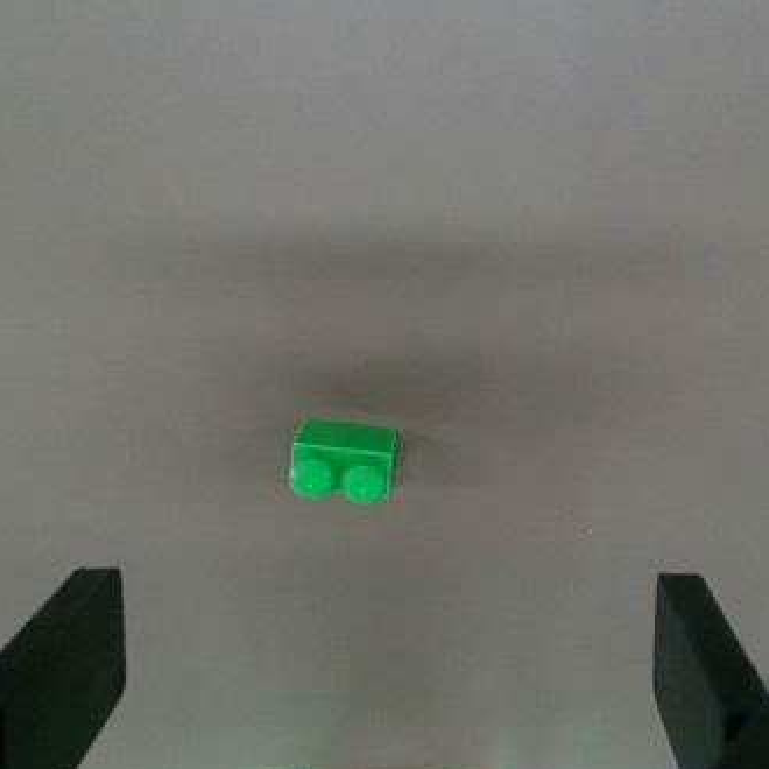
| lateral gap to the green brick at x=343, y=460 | left 56 mm |
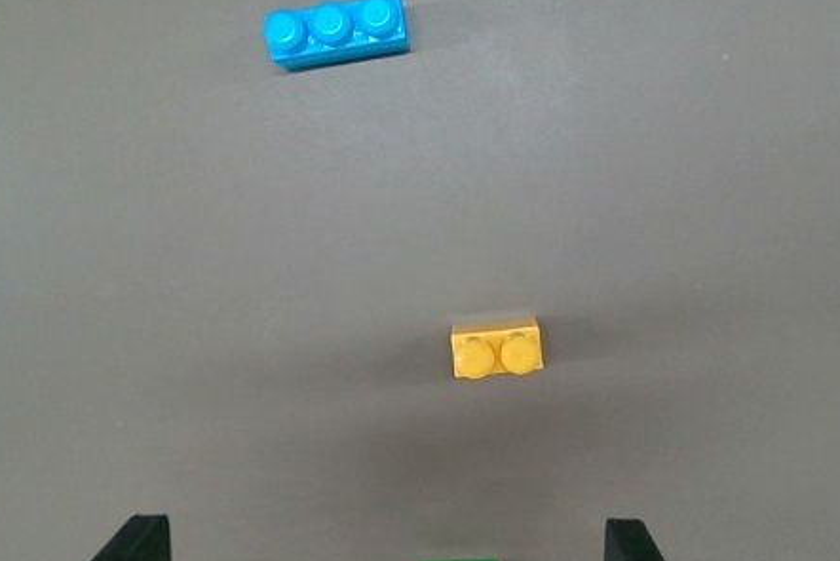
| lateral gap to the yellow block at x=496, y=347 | right 51 mm |
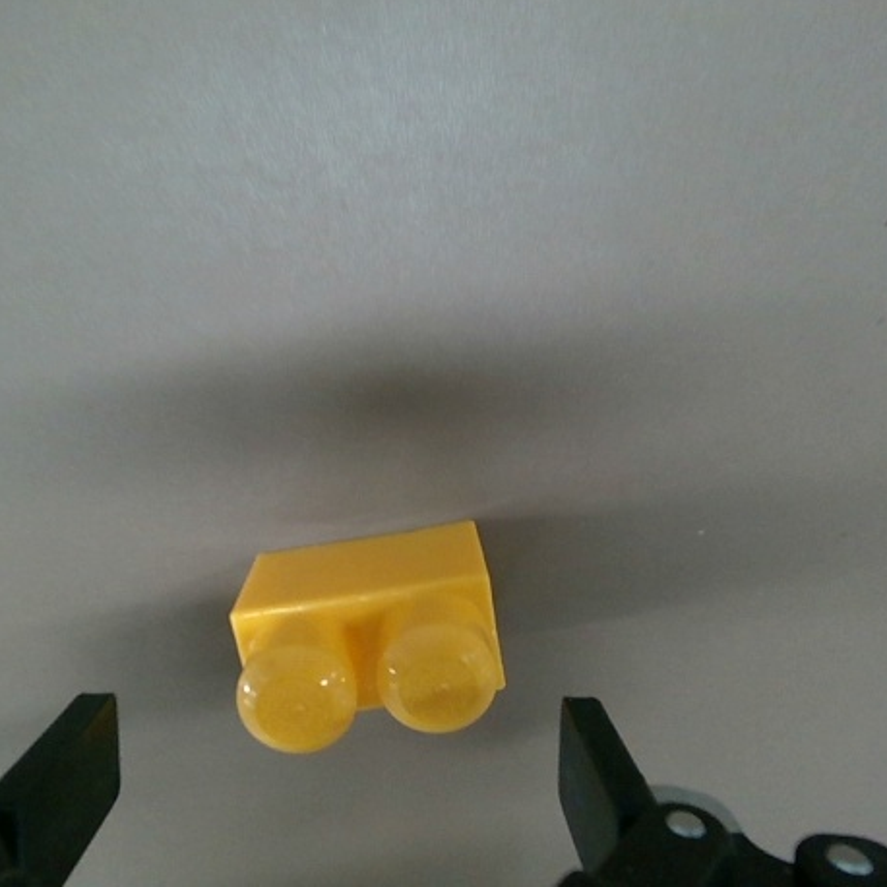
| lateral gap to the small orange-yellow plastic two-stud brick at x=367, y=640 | right 5 mm |
